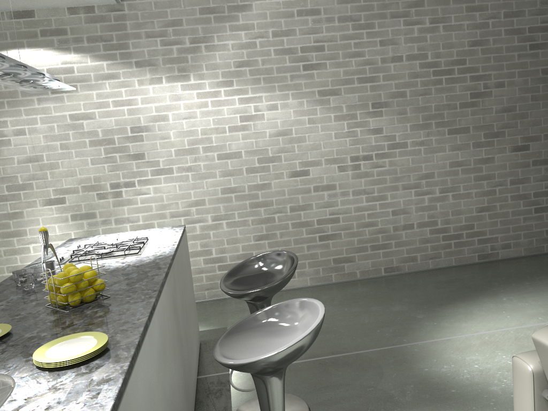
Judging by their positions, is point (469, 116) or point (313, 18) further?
point (469, 116)

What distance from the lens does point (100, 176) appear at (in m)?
4.64

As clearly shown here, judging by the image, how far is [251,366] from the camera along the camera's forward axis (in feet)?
5.29

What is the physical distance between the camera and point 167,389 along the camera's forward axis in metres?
1.97

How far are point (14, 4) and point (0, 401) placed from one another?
4092 millimetres

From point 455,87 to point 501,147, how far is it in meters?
0.84

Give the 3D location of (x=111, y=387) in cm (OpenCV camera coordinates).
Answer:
(-43, 48, 124)

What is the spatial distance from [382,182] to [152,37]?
8.91 ft

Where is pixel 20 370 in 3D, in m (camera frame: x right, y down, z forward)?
(-0.75, 0.49, 1.40)

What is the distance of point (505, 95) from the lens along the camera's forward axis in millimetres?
5034

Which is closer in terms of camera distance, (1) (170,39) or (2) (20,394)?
(2) (20,394)

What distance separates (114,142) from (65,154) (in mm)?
473

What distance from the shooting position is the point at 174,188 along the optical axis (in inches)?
187

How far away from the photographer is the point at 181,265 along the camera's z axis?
10.2ft

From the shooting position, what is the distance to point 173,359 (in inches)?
88.8

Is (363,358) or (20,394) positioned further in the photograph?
(363,358)

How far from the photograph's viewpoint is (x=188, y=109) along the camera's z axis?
4.67m

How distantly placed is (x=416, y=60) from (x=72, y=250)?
373cm

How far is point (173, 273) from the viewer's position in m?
2.66

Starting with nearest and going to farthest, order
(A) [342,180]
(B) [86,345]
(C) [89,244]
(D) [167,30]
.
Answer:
1. (B) [86,345]
2. (C) [89,244]
3. (D) [167,30]
4. (A) [342,180]

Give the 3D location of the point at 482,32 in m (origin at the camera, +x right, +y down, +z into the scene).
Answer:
(2.16, -1.79, 4.92)

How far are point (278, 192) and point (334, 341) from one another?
5.75 ft

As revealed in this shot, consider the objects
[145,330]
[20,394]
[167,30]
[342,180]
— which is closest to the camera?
[20,394]
